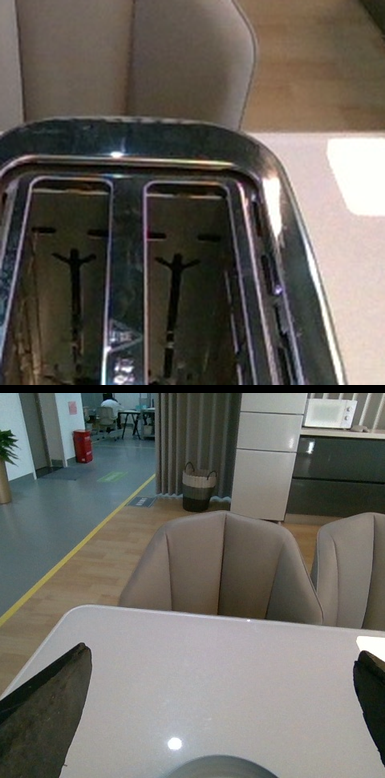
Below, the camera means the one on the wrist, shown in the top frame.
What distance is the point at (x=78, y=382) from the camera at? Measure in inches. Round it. 17
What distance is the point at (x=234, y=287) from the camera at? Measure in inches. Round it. 13
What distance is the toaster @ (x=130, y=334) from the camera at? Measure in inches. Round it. 11
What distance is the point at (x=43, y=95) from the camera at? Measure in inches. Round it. 35
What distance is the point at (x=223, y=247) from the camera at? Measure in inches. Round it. 14
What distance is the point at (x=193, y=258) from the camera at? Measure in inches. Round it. 15
